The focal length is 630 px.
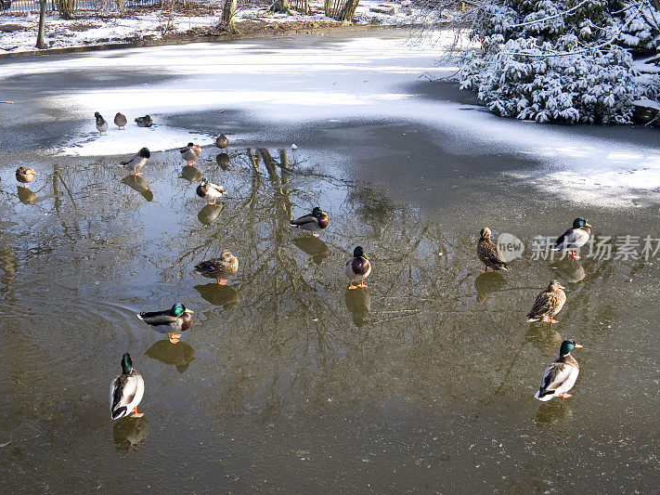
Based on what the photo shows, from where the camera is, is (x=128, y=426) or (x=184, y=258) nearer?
(x=128, y=426)

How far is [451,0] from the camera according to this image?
20.3m

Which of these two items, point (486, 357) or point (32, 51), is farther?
point (32, 51)

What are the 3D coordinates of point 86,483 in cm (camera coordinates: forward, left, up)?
(473, 181, -176)

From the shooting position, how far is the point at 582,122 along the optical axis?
16205mm

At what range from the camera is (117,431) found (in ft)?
17.3

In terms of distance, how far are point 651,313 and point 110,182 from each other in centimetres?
899

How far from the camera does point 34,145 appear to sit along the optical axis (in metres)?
13.9

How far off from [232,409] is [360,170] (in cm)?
744

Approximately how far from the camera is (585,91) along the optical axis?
15931mm

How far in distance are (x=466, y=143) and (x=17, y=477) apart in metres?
11.5

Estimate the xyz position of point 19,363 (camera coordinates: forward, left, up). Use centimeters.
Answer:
(612, 299, -112)

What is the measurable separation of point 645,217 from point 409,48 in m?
21.7

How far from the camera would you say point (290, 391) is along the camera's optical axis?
18.9 ft

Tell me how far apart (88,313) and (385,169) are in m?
6.82

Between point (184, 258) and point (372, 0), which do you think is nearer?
point (184, 258)

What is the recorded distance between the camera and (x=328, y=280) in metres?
7.84

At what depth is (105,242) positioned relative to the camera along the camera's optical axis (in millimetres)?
8859

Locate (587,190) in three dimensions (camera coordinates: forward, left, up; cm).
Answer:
(1108, -449, 99)

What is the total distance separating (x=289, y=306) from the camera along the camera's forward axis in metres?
7.18

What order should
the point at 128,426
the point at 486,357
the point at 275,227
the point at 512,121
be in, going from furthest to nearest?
1. the point at 512,121
2. the point at 275,227
3. the point at 486,357
4. the point at 128,426

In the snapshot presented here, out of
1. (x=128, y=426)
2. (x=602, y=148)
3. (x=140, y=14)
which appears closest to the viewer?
(x=128, y=426)

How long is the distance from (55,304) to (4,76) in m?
18.5
